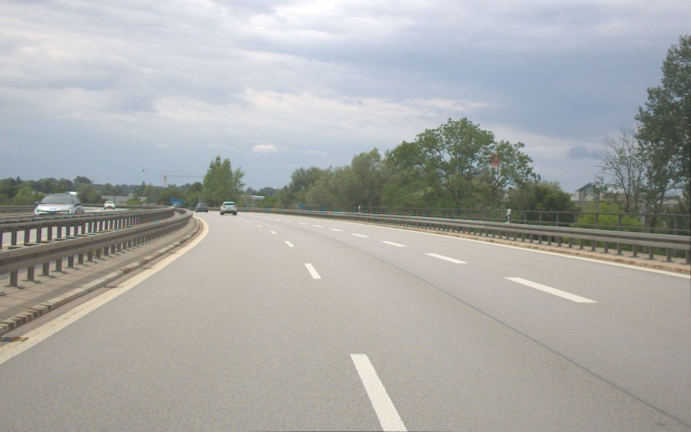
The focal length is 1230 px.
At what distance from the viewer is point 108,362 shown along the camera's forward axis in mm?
11568

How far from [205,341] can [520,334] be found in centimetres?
367

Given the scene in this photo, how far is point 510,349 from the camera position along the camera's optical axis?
12.7 meters

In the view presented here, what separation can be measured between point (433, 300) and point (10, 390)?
10.1 meters

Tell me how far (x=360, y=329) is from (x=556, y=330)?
7.68 feet

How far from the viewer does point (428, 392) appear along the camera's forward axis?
32.3 ft

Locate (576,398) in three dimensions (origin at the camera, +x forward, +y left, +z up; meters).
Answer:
(9.55, -1.81, -1.44)

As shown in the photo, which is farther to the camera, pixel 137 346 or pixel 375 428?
pixel 137 346

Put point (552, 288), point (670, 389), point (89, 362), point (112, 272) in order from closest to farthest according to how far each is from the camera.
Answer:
point (670, 389) → point (89, 362) → point (552, 288) → point (112, 272)

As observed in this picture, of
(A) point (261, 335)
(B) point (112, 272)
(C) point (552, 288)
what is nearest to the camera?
(A) point (261, 335)

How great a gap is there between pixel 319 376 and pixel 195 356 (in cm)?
179

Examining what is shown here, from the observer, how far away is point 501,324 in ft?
50.8

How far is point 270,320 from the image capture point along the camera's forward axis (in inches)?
610

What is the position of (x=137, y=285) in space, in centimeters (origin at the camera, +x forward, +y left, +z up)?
(2166, 361, -128)

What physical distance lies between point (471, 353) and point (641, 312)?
528cm

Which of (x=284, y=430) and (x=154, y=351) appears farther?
(x=154, y=351)

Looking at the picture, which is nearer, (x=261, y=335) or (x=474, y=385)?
(x=474, y=385)

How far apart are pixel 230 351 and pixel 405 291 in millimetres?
8181

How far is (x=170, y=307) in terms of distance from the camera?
17.2m

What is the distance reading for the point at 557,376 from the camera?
1085cm

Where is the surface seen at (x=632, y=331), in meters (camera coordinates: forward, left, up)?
(14.51, -3.41, -1.40)

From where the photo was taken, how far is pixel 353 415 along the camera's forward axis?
8.75 metres

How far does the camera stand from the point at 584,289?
21.3m
